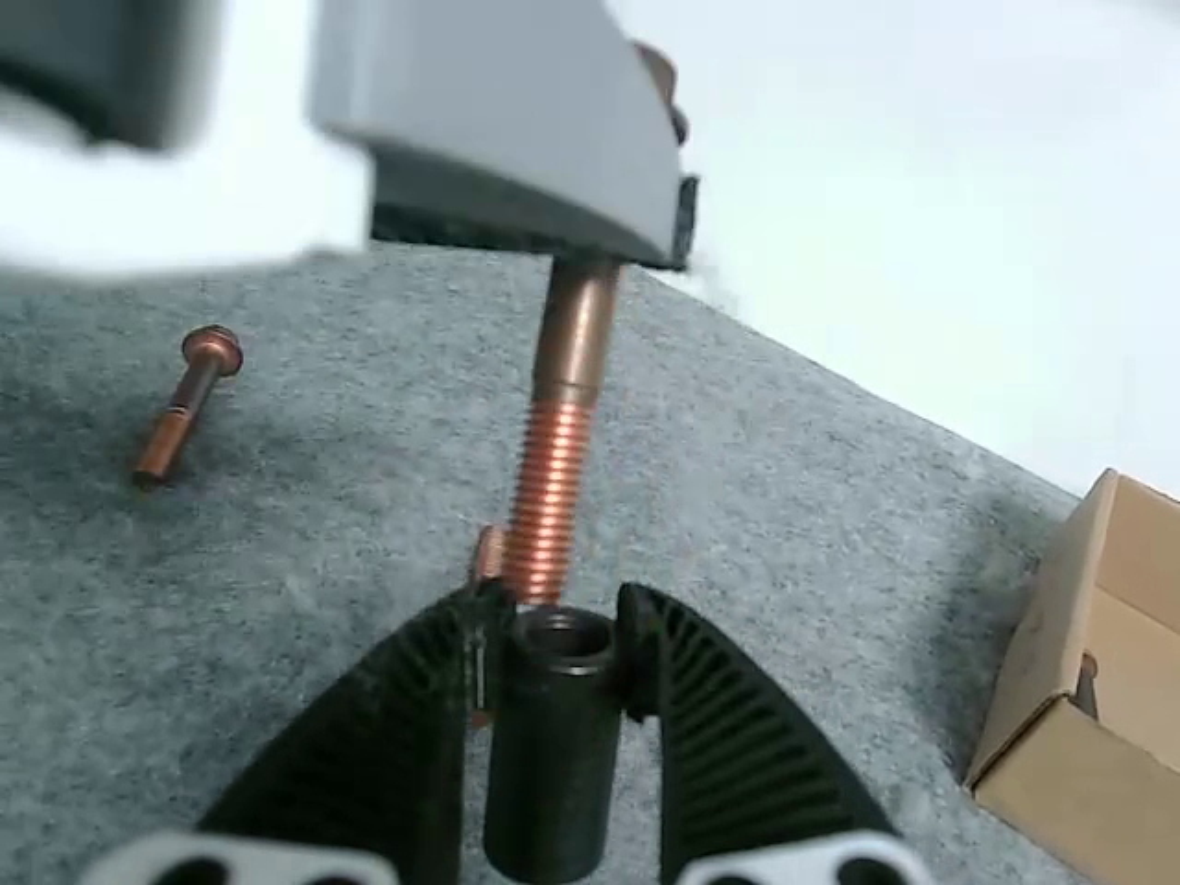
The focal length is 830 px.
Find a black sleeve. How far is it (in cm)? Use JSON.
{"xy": [552, 738], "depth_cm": 10.6}
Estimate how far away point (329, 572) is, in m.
0.25
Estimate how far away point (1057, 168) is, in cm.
36.9
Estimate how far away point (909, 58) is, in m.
0.38
